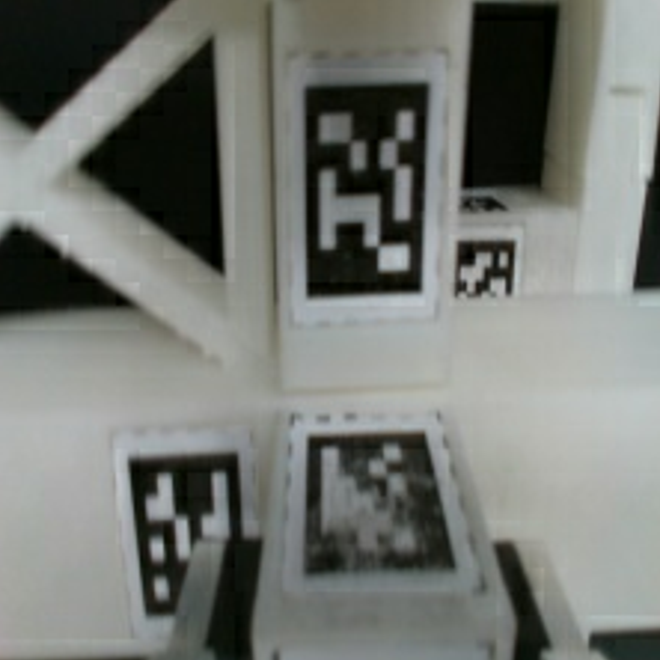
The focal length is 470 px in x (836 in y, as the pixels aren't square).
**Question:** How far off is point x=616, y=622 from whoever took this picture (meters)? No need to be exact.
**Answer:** 0.09 meters.

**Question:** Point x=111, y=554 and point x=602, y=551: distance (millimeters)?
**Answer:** 92 millimeters.

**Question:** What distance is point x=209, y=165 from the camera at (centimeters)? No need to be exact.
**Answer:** 17 centimeters.

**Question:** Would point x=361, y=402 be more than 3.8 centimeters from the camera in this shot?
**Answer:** Yes.

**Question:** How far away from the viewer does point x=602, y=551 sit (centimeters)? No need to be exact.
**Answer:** 9 centimeters.

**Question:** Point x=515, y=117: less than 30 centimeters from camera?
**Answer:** Yes.

